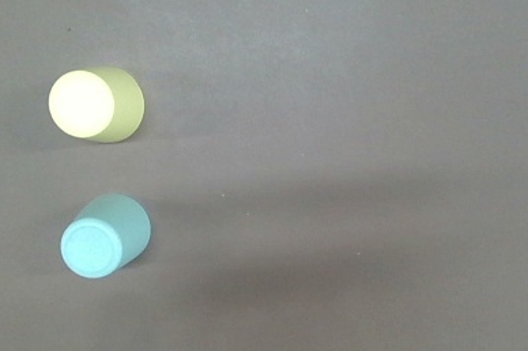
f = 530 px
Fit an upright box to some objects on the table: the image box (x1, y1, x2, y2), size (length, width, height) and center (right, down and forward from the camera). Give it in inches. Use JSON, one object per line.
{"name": "yellow cup", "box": [49, 67, 144, 143], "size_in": [2.7, 2.5, 3.3], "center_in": [-5.9, -2.5, 19.3]}
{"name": "blue cup", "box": [60, 193, 151, 279], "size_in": [2.5, 2.5, 3.6], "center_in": [-5.8, 2.1, 19.8]}

